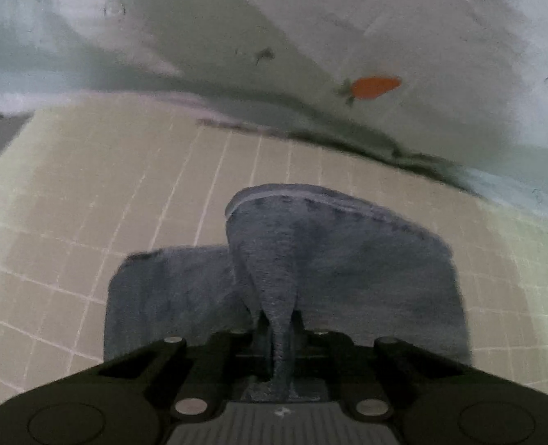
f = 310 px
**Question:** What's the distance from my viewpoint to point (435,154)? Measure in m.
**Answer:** 0.418 m

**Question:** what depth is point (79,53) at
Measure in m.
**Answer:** 0.331 m

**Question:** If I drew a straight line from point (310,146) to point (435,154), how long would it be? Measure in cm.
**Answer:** 21.2 cm

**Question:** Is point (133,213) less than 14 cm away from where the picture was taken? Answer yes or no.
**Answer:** No

